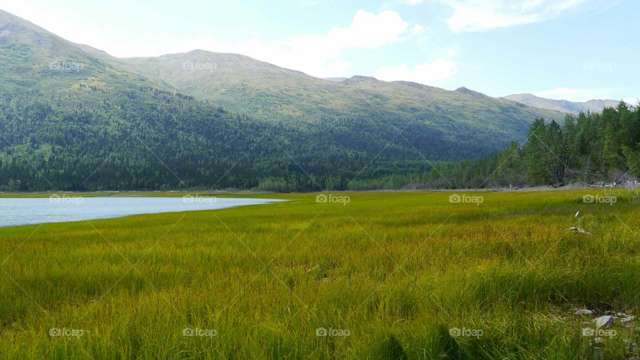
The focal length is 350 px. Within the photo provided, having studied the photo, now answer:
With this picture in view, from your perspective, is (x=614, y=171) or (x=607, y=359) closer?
(x=607, y=359)

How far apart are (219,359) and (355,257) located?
5.84m

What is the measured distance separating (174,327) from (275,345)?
143 cm

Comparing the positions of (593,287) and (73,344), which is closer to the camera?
(73,344)

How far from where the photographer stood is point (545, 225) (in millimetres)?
13445

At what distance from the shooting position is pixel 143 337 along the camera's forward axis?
13.5ft

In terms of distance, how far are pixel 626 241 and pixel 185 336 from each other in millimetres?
10913

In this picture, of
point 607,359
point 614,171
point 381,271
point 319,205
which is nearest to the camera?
point 607,359

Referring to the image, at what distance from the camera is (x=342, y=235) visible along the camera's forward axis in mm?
14008

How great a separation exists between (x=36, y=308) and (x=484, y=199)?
43.8m

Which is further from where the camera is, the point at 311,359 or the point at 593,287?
the point at 593,287

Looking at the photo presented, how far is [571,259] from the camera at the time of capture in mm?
7258

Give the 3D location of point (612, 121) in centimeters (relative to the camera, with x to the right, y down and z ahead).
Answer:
(6199, -1237, 7431)

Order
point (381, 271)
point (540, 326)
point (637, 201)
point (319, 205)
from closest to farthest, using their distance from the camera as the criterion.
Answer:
point (540, 326) < point (381, 271) < point (637, 201) < point (319, 205)

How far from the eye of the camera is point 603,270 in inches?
244

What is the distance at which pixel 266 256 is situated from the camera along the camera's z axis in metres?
10.1

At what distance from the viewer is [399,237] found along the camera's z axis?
13070mm

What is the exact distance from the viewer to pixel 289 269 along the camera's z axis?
316 inches

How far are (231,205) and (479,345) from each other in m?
68.0

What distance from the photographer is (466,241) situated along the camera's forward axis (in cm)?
1053

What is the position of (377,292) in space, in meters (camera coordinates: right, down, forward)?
(0.92, 1.80, 5.61)

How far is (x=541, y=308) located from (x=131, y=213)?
57.8 m

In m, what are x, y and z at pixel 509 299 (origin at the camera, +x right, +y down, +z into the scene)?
(2.77, 1.74, 5.12)
